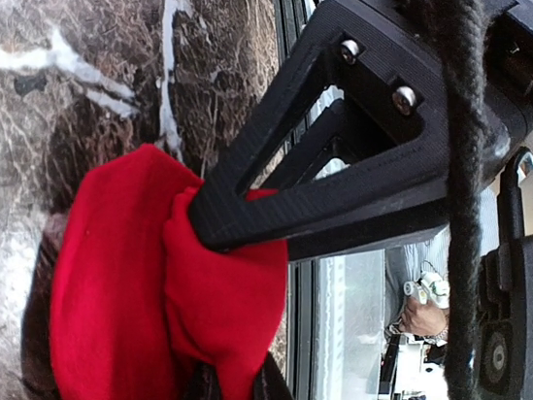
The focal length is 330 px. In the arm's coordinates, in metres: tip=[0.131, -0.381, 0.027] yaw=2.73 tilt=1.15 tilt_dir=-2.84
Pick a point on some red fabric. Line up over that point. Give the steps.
Red fabric: pixel (147, 304)
Spot straight below the gripper: (196, 357)
Error right in the image ≈ -0.027 m
Error up in the image ≈ 0.020 m
Image right, in the arm's axes = (cos(yaw), sin(yaw)) = (cos(2.73), sin(2.73)) = (-0.916, 0.400)
Image up, in the arm's axes = (-sin(yaw), cos(yaw)) = (-0.400, -0.916)
Move = error right * image right + error up * image up = -0.027 * (-0.916, 0.400) + 0.020 * (-0.400, -0.916) = (0.017, -0.029) m
Goal = tip + move = (0.131, -0.381) + (0.017, -0.029) = (0.148, -0.410) m
Length of the move = sqrt(0.017^2 + (-0.029)^2) = 0.034 m
Lined up to begin with (within 0.02 m)? 0.034 >= 0.02, so no
